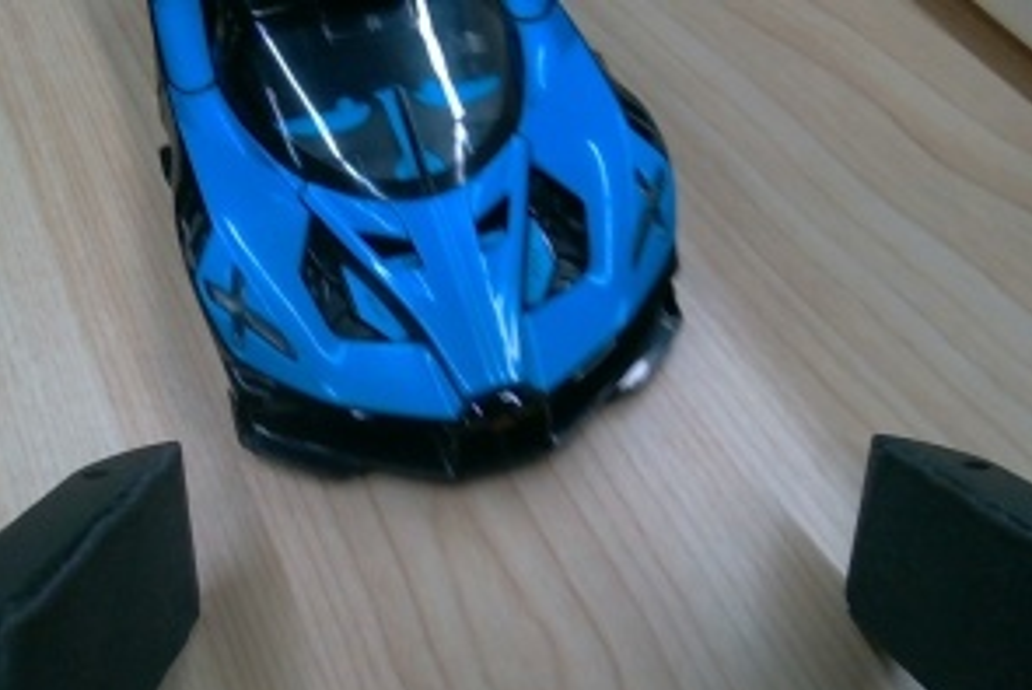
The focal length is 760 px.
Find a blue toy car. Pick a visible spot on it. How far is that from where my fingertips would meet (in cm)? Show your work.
Where the fingertips would meet: pixel (517, 464), depth: about 11.2 cm
Blue toy car: pixel (414, 159), depth: about 10.3 cm
Forward = object depth - fingertip depth = 10.3 - 11.2 = -0.9 cm
Right of the fingertips: about -1.5 cm
Down from the fingertips: about -4.2 cm
Total distance = sqrt(forward^2 + right^2 + down^2) = sqrt((-0.9)^2 + (-1.5)^2 + (-4.2)^2) = 4.5 cm
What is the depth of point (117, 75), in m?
0.150
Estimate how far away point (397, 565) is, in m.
0.102
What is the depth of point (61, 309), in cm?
12.2
